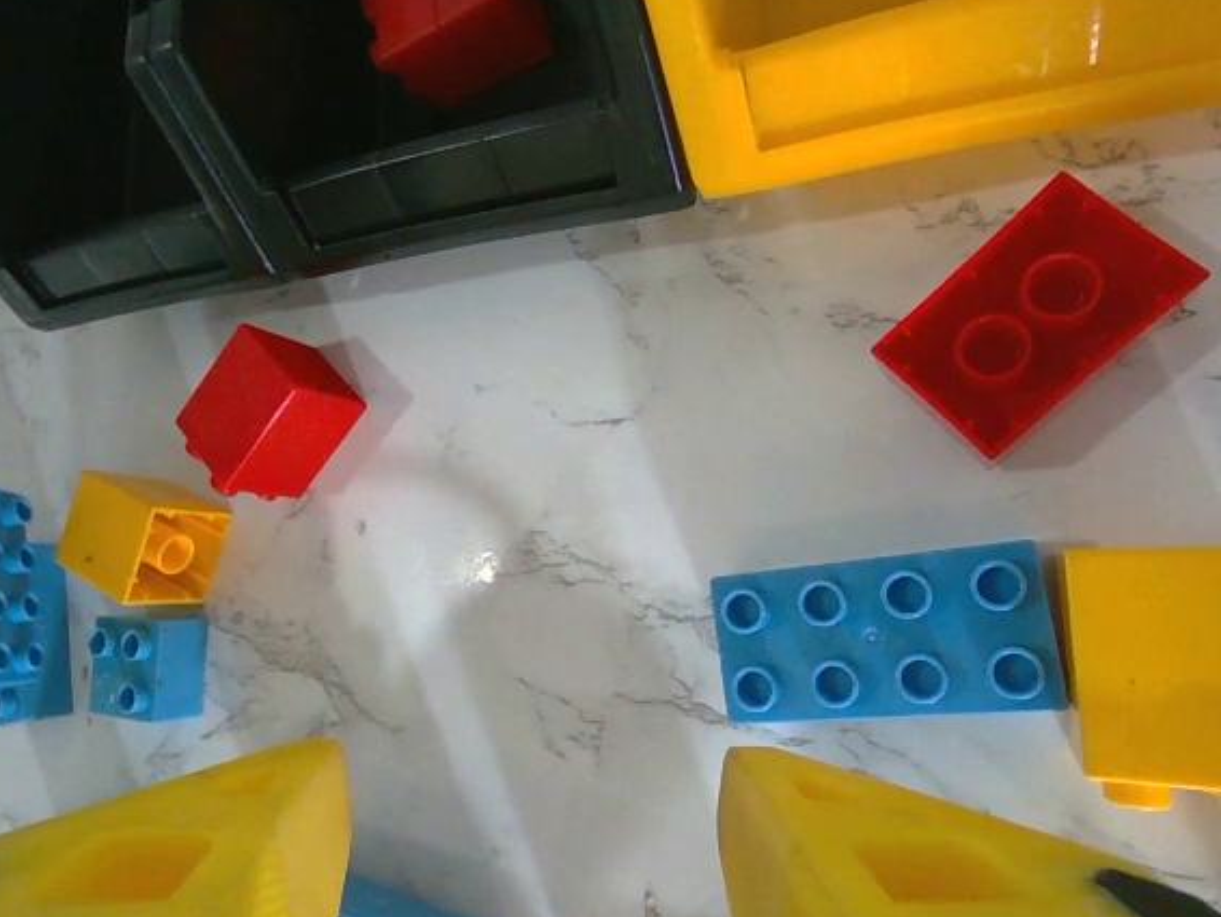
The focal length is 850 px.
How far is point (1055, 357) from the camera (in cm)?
15.9
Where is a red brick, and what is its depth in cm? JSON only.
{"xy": [460, 9], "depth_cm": 21.8}
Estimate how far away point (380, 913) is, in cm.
21.6
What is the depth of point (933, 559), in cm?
16.5
